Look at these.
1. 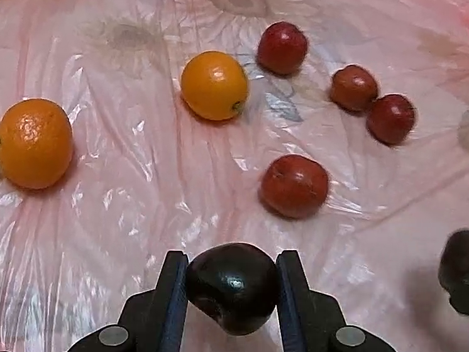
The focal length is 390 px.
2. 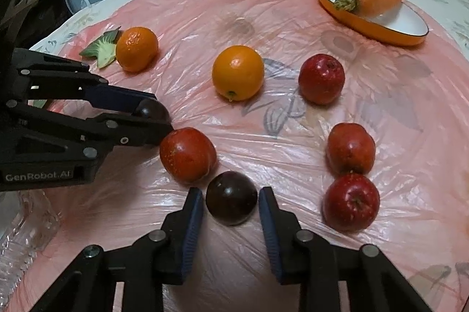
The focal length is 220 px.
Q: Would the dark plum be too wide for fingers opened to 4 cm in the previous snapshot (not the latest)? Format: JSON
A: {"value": false}
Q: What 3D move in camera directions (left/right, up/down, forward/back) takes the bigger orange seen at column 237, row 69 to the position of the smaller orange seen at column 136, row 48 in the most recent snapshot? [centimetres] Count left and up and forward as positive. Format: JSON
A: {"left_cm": 8.9, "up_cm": 3.4, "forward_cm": 3.1}
